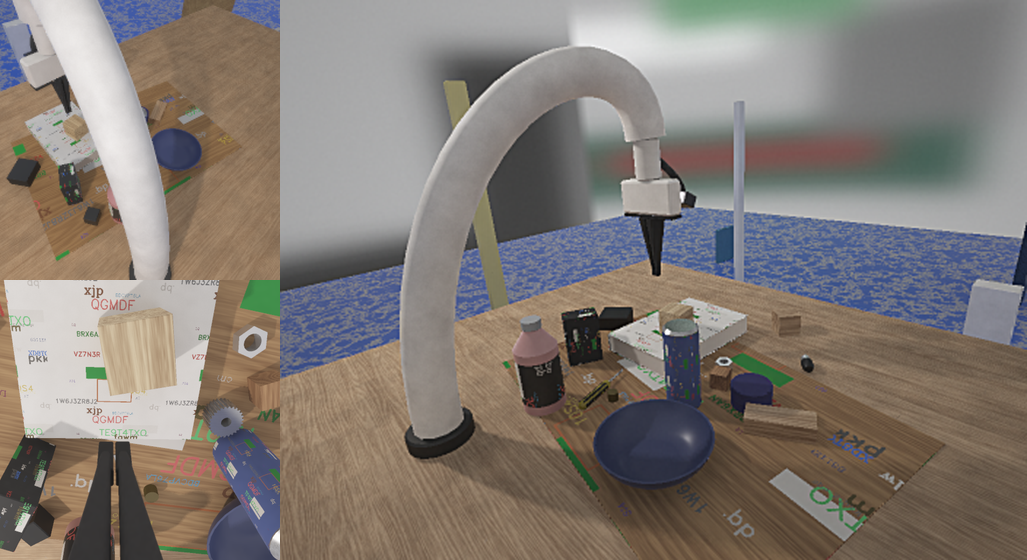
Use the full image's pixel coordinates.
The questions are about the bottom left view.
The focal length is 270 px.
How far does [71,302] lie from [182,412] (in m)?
0.137

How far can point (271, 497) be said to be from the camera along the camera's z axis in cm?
22.6

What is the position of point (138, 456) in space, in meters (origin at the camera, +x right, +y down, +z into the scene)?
(-0.001, 0.044, 0.323)

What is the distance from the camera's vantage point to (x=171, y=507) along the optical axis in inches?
14.39

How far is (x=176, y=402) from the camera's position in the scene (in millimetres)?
256

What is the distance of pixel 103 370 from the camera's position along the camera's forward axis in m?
0.234

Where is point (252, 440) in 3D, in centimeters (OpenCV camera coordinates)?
(11.6, 2.1, 29.2)

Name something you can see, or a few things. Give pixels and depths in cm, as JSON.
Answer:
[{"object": "can", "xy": [276, 500], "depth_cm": 22.2}, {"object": "box", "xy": [16, 495], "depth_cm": 21.8}, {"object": "book", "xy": [76, 361], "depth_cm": 22.7}, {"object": "nut", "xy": [256, 343], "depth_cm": 26.9}, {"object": "cube", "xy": [138, 350], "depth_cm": 18.1}, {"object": "gear", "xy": [219, 413], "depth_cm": 28.1}]

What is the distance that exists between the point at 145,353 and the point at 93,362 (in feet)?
0.212

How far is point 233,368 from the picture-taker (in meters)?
0.284

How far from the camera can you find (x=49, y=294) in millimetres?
202

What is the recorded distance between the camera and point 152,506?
14.21 inches

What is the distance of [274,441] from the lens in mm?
333
